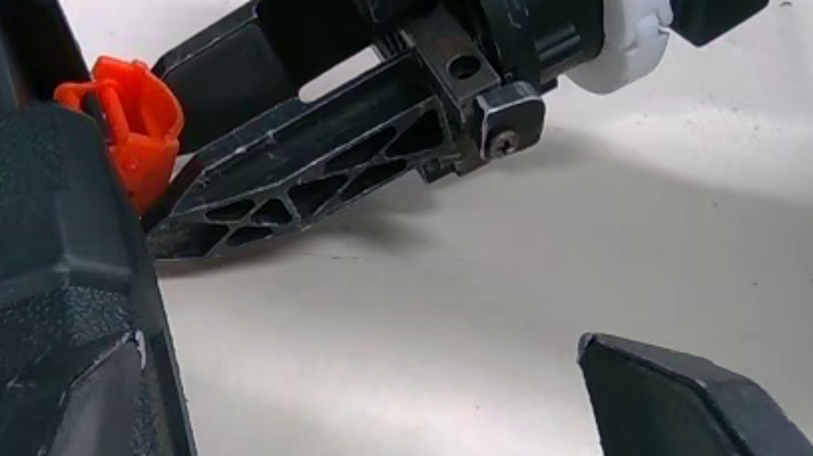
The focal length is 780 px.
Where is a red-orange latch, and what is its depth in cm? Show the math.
Location: (138, 108)
Endpoints: (93, 68), (172, 176)
Apparent size = sqrt((172 - 93)^2 + (176 - 68)^2) = 134 px
Real size ≈ 2.9 cm
Distance from the camera = focal length * real size / apparent size = 780 * 2.9 / 134 = 16.9 cm
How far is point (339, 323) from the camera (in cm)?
17.3
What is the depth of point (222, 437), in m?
0.159
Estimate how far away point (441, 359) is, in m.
0.170
